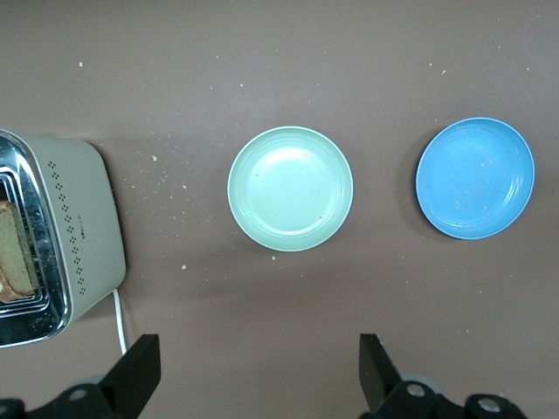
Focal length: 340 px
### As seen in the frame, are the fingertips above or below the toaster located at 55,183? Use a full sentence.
In the frame, the fingertips are below the toaster located at 55,183.

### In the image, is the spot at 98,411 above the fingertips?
No.

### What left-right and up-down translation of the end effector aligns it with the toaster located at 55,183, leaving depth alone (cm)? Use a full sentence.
In the plane perpendicular to the gripper's axis, the tool must move to align with the toaster located at 55,183 by 26 cm to the left and 8 cm up.

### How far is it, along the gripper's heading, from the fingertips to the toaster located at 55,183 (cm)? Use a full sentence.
The forward distance from the fingertips along the gripper's axis to the toaster located at 55,183 is 24 cm.

